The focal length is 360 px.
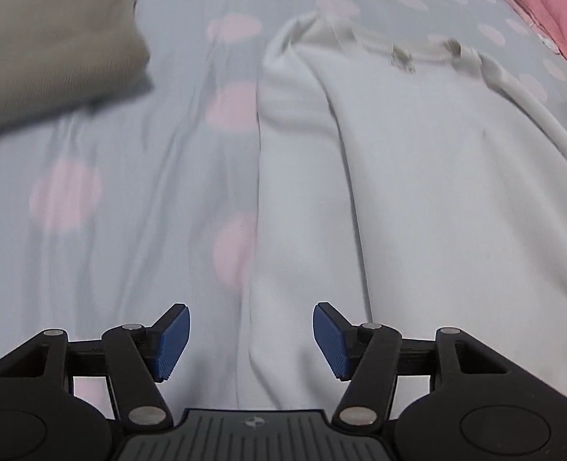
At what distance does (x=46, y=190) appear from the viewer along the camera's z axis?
0.251 m

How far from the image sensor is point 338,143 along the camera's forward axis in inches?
12.33

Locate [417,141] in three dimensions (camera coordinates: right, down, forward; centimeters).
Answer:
(13.5, -8.7, 33.4)

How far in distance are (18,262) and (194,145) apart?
17.6 centimetres

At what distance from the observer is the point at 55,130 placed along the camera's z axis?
27.8 cm

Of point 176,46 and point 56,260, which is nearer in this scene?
point 56,260

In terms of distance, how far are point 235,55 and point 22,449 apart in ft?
1.295

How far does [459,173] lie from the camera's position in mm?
323

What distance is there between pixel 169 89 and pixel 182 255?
180 mm

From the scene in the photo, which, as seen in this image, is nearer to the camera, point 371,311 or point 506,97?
point 371,311

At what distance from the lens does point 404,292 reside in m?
0.255

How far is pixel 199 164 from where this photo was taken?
0.925 ft

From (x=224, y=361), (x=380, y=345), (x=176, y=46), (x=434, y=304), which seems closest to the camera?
(x=380, y=345)

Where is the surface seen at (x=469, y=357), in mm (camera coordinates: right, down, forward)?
(53, 35, 86)

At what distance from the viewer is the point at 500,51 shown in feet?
1.633

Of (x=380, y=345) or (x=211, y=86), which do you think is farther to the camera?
(x=211, y=86)

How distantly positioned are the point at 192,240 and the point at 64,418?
0.203 metres

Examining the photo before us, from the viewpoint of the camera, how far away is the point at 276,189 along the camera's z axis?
11.02 inches

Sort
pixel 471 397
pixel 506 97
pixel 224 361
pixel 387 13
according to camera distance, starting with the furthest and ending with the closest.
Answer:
pixel 387 13 > pixel 506 97 > pixel 224 361 > pixel 471 397

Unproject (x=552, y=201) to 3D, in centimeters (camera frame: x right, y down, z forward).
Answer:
(31.8, -3.1, 33.2)

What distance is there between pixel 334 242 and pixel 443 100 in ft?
0.824

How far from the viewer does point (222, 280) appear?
241mm

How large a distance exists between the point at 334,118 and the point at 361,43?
166 mm
